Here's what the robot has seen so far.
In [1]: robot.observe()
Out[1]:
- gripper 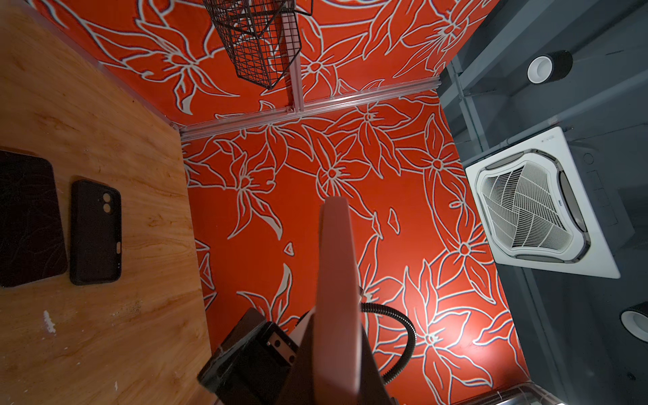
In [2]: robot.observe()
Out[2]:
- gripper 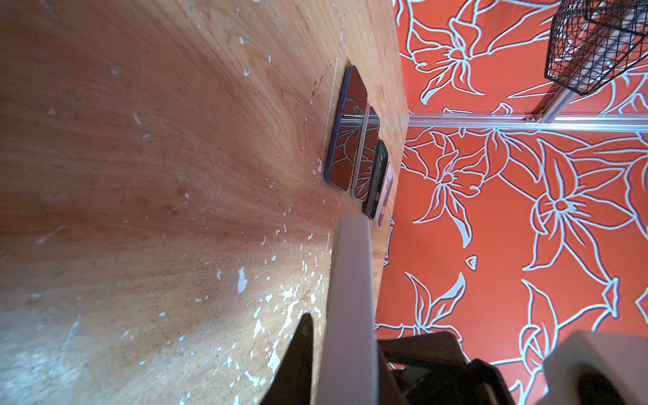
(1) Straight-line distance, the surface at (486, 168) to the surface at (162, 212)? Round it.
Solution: 87cm
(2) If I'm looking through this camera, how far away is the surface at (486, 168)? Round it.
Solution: 75cm
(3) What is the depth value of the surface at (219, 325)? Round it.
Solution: 16cm
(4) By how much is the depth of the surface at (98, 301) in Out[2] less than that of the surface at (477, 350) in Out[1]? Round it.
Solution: 64cm
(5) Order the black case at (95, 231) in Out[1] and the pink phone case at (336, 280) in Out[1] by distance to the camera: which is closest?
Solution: the pink phone case
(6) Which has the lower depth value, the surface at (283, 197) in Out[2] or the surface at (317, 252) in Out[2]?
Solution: the surface at (283, 197) in Out[2]
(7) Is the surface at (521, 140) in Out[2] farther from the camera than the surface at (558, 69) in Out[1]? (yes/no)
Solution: no
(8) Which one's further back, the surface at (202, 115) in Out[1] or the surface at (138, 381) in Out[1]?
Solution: the surface at (202, 115) in Out[1]
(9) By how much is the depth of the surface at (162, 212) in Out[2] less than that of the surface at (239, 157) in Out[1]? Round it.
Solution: 67cm
